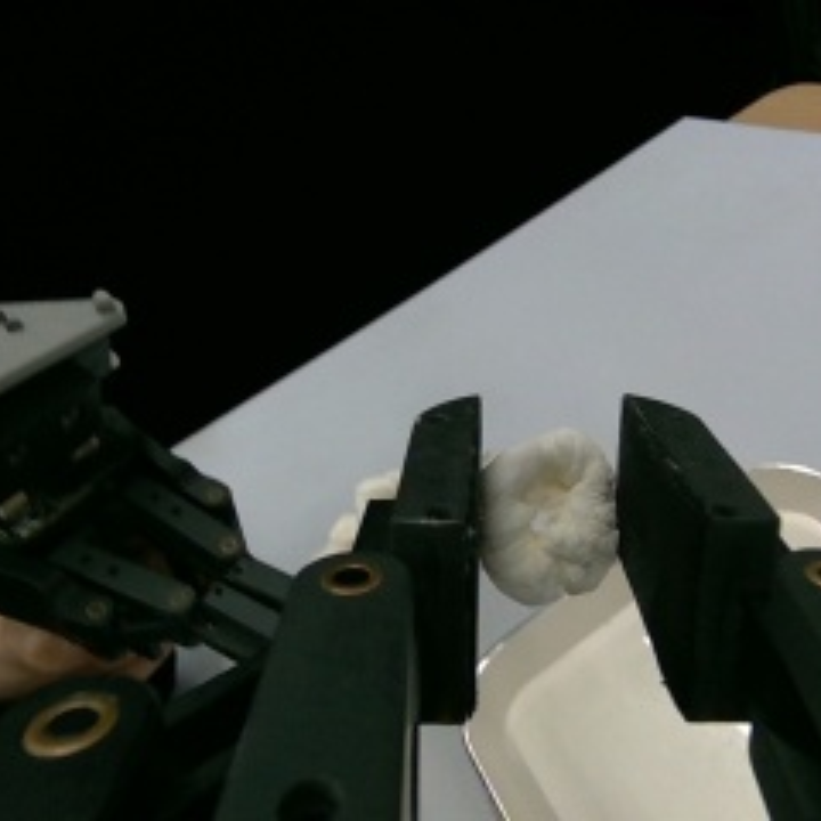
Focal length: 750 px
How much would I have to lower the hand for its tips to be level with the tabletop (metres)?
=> 0.146
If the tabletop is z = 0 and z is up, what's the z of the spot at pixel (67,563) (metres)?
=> 0.123
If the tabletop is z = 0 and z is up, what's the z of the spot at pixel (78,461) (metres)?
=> 0.138
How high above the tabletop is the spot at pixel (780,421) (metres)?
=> 0.000
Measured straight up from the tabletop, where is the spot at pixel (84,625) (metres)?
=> 0.111
